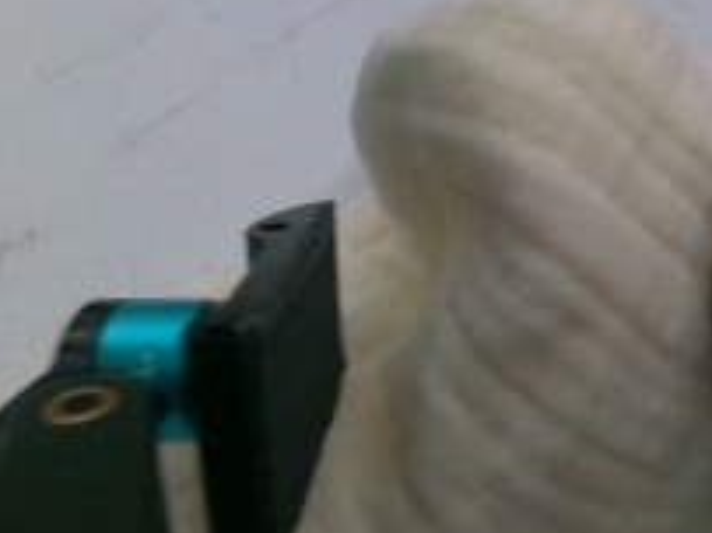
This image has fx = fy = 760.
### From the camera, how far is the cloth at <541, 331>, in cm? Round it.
That's 9 centimeters.

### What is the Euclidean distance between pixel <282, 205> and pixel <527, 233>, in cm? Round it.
About 11 centimeters.

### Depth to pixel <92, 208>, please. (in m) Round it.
Approximately 0.20 meters.

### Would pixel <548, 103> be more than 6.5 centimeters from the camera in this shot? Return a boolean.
true

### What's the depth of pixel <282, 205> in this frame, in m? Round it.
Somewhere near 0.19 meters.

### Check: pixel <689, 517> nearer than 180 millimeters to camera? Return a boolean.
true

